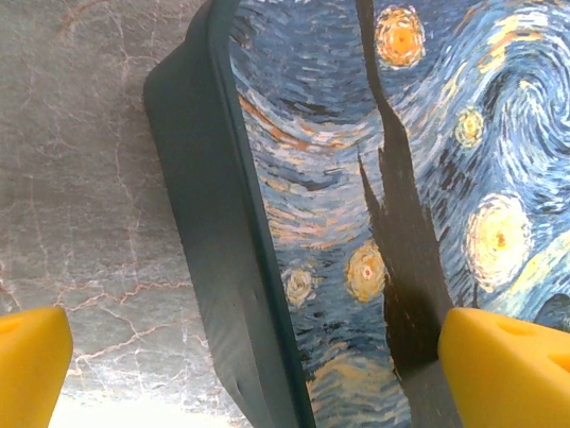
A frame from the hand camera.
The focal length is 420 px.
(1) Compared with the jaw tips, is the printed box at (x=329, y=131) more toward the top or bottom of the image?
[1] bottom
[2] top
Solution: 2
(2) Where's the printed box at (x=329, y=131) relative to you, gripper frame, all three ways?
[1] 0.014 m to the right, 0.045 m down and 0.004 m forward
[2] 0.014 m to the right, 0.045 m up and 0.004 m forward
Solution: 2
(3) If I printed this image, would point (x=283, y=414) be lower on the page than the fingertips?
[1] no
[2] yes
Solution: 2
